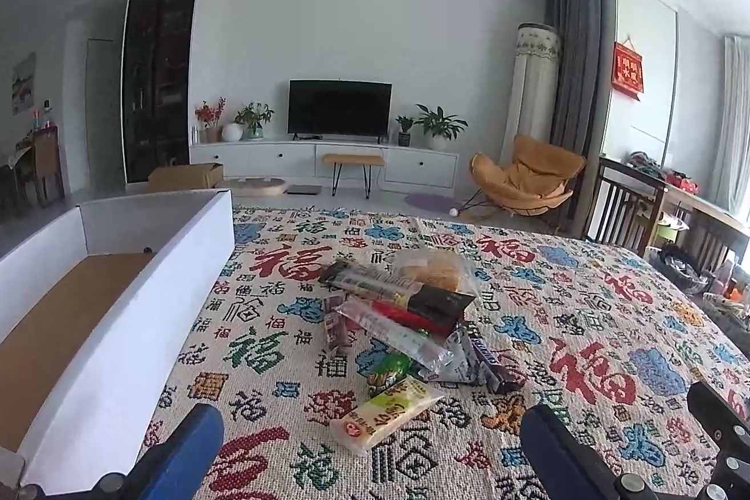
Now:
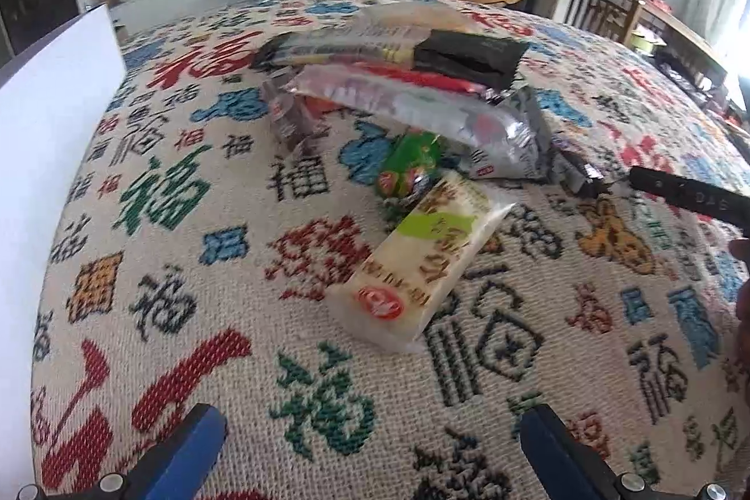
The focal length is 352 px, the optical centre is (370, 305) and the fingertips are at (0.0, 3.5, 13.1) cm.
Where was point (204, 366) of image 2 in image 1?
[264, 438]
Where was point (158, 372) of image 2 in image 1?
[239, 435]
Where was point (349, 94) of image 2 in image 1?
[367, 323]
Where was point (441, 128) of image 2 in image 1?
[407, 352]
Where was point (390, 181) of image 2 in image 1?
[374, 377]
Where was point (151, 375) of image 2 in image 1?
[234, 435]
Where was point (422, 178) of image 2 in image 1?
[392, 378]
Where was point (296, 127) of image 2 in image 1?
[336, 337]
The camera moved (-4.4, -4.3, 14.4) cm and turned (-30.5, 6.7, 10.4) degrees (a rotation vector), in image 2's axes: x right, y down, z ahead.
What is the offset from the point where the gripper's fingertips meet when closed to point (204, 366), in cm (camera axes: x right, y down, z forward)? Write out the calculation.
In image 1: (264, 438)
Lens distortion: too large to triangulate
Depth ≈ 12.2 cm
Right of the camera ≈ -6.3 cm
Down from the camera ≈ 2.3 cm
From the fingertips = (right, down, depth) - fingertips = (-6.3, 2.3, 12.2) - (0.0, 3.5, 13.1) = (-6.3, -1.2, -0.9) cm
Between the fingers? no
